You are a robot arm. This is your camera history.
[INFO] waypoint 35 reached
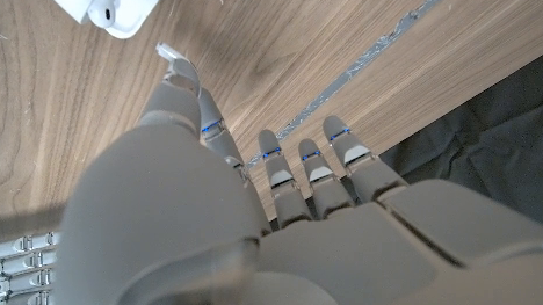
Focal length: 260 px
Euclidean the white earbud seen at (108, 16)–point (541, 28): 45.8cm
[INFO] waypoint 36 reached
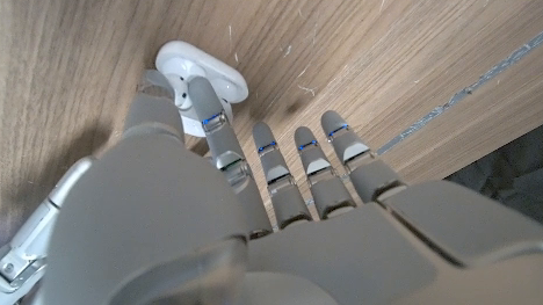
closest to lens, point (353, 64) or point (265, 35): Point (265, 35)
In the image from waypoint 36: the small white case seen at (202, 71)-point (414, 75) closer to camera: The small white case seen at (202, 71)
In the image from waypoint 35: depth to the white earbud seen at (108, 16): 14.2cm
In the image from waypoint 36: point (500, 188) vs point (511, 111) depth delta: 11.1cm
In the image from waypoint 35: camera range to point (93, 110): 22.1cm
